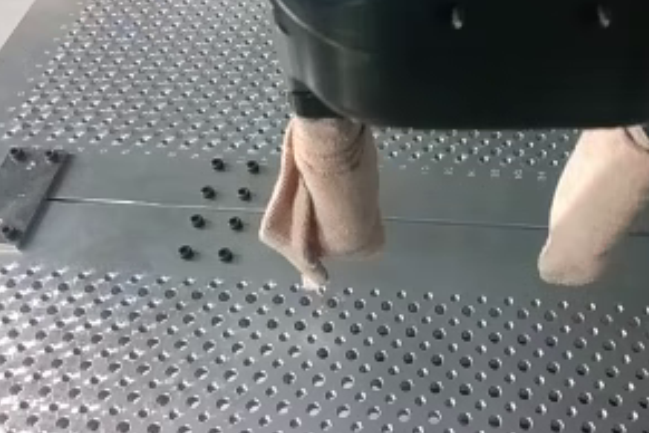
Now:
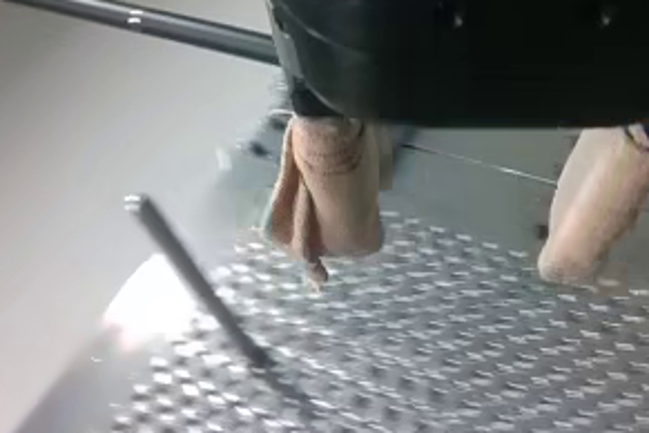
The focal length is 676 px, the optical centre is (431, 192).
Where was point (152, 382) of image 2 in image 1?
out of view
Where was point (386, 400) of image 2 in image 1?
out of view
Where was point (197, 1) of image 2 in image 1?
out of view
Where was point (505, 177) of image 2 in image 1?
[150, 210]
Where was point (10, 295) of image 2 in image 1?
out of view
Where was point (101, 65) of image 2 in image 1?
out of view
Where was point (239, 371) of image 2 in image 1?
out of view
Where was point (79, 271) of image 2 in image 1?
out of view
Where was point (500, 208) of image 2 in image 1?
[148, 239]
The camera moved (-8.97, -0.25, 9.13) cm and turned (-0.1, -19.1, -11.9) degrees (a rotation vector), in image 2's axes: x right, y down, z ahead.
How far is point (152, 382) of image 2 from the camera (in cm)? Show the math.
In image 1: out of view, so can't triangulate
Estimated depth ≈ 42.6 cm
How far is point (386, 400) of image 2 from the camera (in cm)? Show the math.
In image 1: out of view, so can't triangulate
Estimated depth ≈ 40.1 cm
